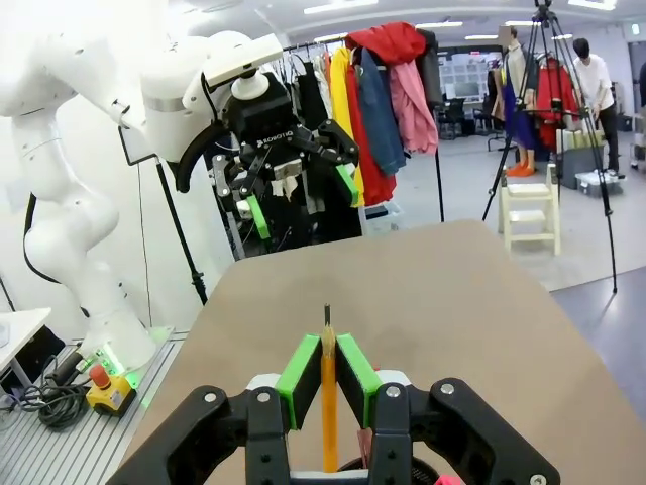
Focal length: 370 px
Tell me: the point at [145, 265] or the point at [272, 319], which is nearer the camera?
The point at [272, 319]
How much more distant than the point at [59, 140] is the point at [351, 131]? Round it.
Approximately 1.1m
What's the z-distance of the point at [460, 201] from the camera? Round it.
Approximately 3.5m
